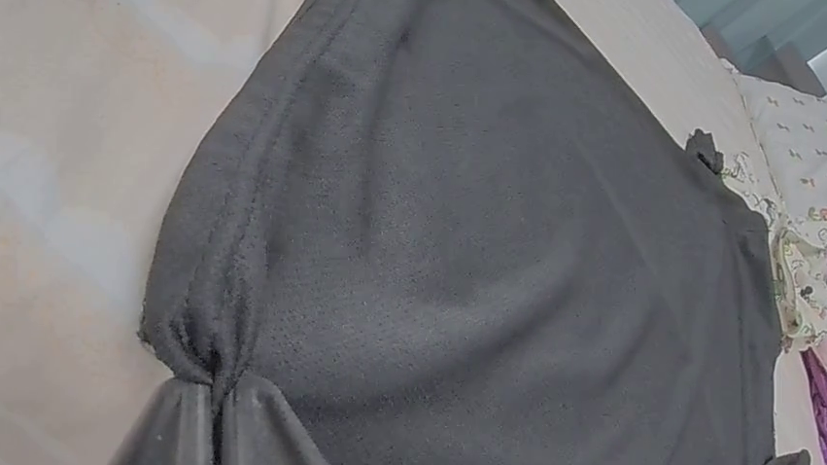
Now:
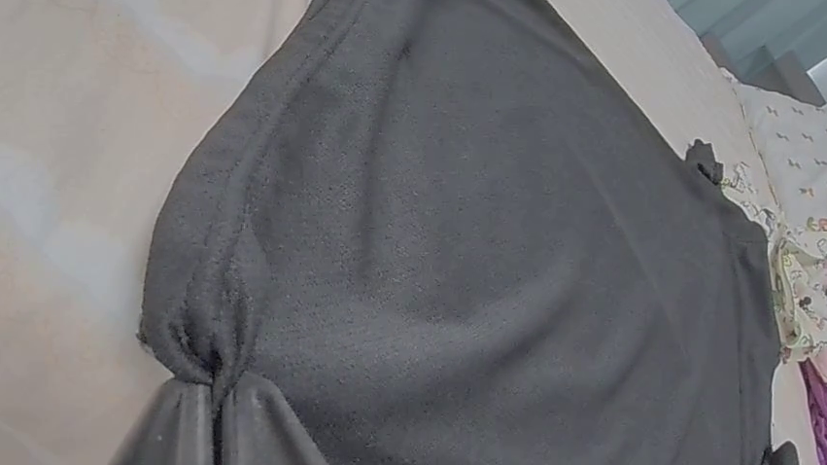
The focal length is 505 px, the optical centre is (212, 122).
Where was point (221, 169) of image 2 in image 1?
[220, 155]
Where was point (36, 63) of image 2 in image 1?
[37, 52]
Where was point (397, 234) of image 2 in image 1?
[397, 220]
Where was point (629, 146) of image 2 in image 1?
[628, 134]
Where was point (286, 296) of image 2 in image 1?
[286, 279]
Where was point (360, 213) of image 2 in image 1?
[359, 198]
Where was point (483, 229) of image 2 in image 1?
[482, 215]
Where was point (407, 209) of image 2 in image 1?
[406, 195]
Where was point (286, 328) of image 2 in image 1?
[286, 311]
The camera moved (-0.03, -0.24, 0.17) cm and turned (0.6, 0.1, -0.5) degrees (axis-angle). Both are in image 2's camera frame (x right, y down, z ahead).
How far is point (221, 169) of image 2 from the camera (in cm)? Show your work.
Same point in image 1: (220, 155)
Lens distortion: small
Corrected for the turn = (220, 155) rotated by (-0.6, -0.1, 0.5) degrees = (219, 160)
Parallax in y = 160 - 169 = -9 px, too small to triangulate
Depth ~ 13.4 cm
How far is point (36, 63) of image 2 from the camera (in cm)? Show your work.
Same point in image 1: (37, 52)
Lens distortion: small
Corrected for the turn = (37, 52) rotated by (-0.6, -0.1, 0.5) degrees = (37, 56)
Parallax in y = 56 - 63 = -7 px, too small to triangulate
Depth ~ 14.1 cm
